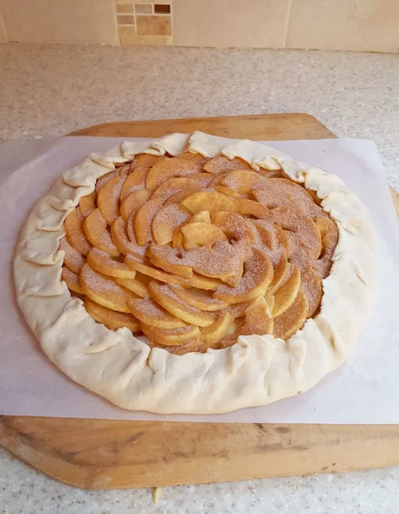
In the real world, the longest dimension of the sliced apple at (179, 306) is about 64 mm.
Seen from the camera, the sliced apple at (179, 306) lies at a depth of 713 mm.
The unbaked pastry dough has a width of 316 mm.
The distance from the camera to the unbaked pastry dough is 694 mm.
